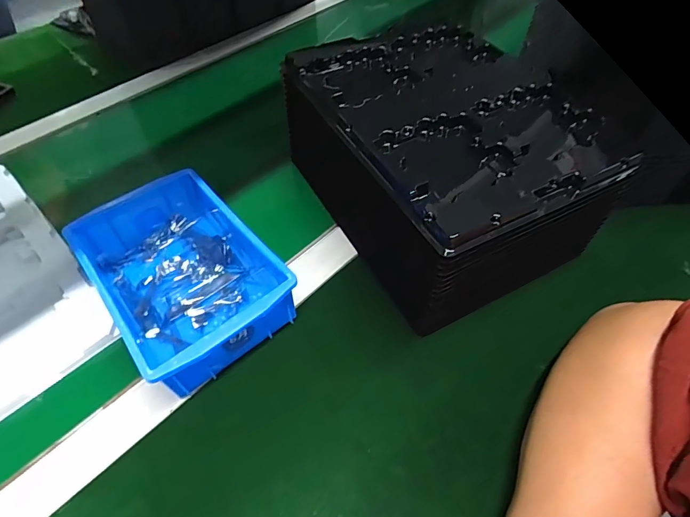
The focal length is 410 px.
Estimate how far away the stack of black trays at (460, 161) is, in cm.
42.3
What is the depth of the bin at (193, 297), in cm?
38.2
